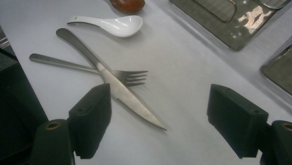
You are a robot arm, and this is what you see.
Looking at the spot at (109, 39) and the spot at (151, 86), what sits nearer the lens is the spot at (151, 86).
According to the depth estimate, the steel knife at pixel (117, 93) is 194 mm from the camera.
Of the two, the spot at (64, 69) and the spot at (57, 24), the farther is the spot at (57, 24).
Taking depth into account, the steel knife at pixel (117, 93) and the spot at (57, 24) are 171 mm apart.
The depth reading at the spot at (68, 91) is 207 mm.
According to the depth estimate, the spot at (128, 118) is 190 mm from the camera.
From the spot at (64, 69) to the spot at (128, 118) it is 121 mm.
